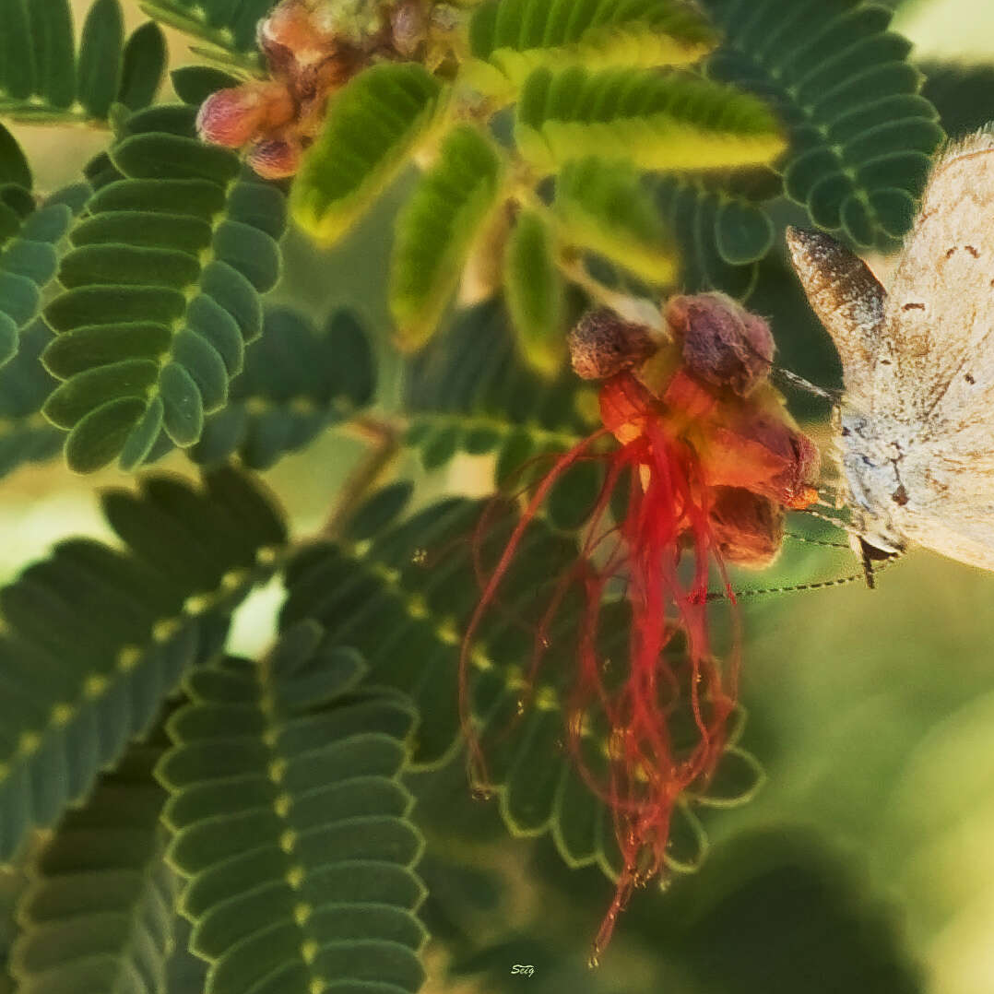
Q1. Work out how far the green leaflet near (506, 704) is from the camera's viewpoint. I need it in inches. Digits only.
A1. 2.6

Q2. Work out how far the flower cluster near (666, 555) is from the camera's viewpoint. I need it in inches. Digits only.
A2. 2.5

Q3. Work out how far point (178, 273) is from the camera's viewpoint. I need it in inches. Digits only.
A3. 2.2

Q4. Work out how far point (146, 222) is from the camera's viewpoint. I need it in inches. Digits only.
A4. 2.2

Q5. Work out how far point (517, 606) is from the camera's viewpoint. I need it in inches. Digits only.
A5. 2.6

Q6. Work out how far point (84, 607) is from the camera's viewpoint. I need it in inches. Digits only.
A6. 2.6

